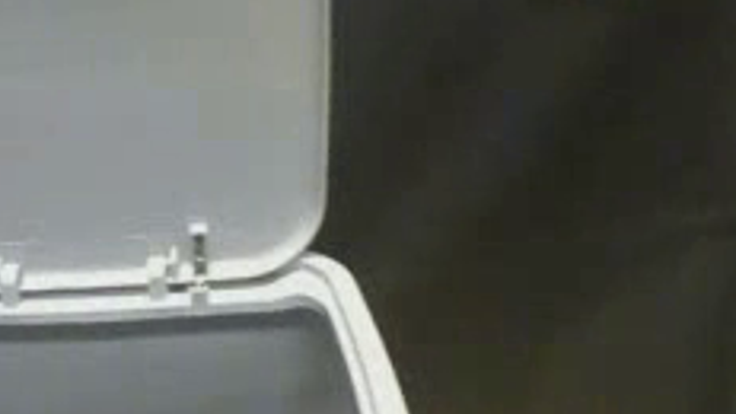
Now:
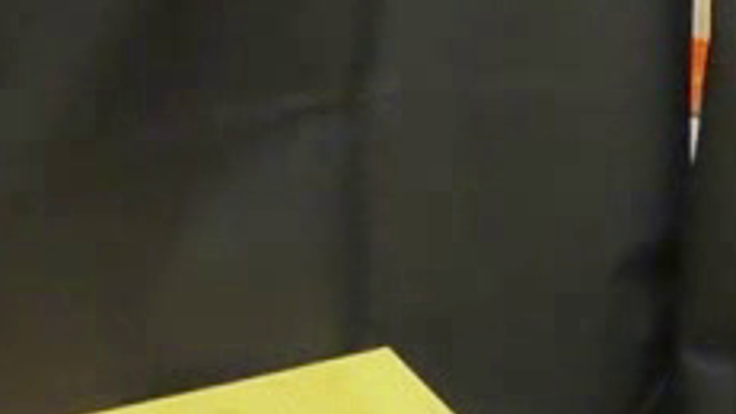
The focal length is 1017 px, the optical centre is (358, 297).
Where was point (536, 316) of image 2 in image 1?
out of view
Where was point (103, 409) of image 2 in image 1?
out of view
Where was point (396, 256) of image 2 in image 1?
out of view
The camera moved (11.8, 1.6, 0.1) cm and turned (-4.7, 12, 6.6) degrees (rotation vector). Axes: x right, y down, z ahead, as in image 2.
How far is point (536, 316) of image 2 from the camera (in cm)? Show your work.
Same point in image 1: out of view, so can't triangulate
Estimated depth ≈ 75.9 cm
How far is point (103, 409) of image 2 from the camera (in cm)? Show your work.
Same point in image 1: out of view, so can't triangulate
Estimated depth ≈ 72.2 cm
